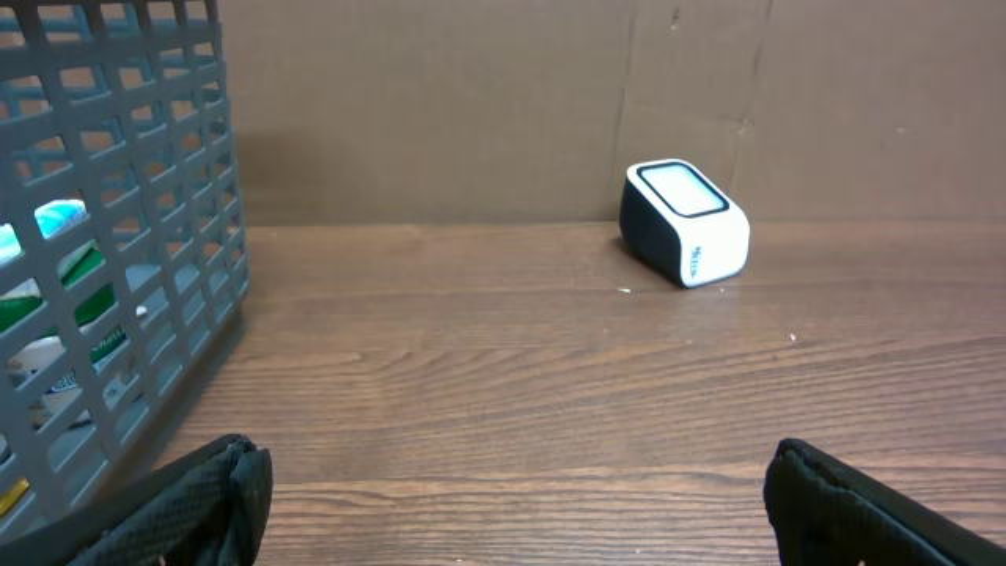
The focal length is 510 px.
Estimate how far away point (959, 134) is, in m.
0.604
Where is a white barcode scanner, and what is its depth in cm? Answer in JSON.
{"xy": [686, 228], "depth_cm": 46.8}
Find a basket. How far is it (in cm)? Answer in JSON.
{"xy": [117, 44], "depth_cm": 23.3}
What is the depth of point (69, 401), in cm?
21.9
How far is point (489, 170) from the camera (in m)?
0.603
